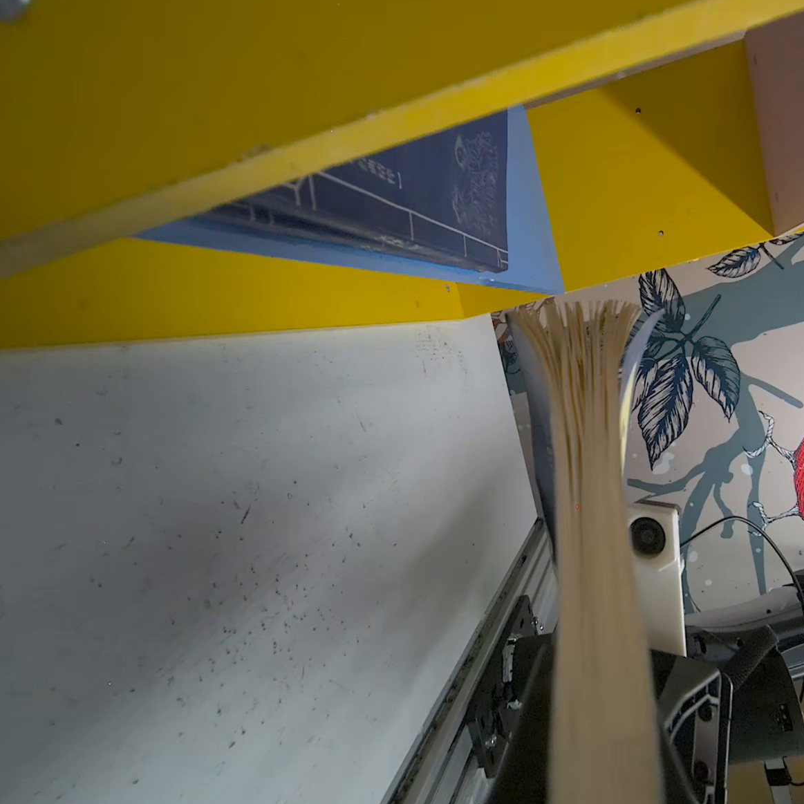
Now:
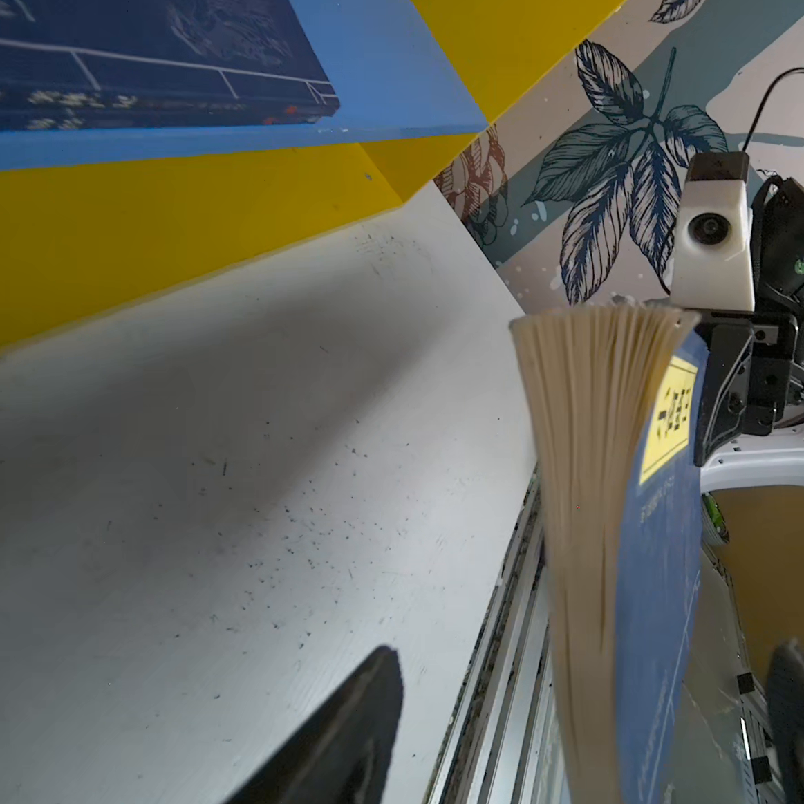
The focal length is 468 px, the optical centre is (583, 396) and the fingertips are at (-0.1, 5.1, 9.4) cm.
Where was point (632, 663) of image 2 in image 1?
out of view
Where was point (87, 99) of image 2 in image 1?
[400, 243]
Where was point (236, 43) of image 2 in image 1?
[475, 216]
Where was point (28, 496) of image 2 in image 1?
[82, 486]
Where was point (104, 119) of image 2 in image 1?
[392, 252]
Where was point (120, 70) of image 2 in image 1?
[424, 228]
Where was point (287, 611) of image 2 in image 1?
[235, 696]
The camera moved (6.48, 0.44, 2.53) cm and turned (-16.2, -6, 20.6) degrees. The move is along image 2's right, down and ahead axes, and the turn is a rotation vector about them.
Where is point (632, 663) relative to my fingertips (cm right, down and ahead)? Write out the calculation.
Same point in image 1: out of view, so can't triangulate
Depth ≈ 10.9 cm
Right of the camera ≈ 1.1 cm
Down from the camera ≈ 5.8 cm
From the fingertips = (right, down, depth) - fingertips = (1.1, 5.8, 10.9) - (-0.1, 5.1, 9.4) = (1.2, 0.7, 1.5) cm
Would the fingertips close on that exact spot? maybe
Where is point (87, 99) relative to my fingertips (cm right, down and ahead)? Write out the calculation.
Same point in image 1: (400, 243)
Lens distortion: small
Corrected for the turn = (400, 243) rotated by (16.2, 6, -20.6) degrees = (366, 168)
Disparity in x = 366 - 87 = 279 px
Pixels from centre = 366 - 583 = -217 px
Depth = (focal length · move right - pixels from centre · move ahead) / disparity = (468 · 6.48 - (-217) · 2.53) / 279 = (3032.64 - (-549.01)) / 279 = 3581.65 / 279 = 12.8 cm
Right of the camera ≈ -13.6 cm
Down from the camera ≈ -7.6 cm
From the fingertips = (right, down, depth) - fingertips = (-13.6, -7.6, 12.8) - (-0.1, 5.1, 9.4) = (-13.5, -12.7, 3.4) cm
Would the fingertips close on that exact spot? no
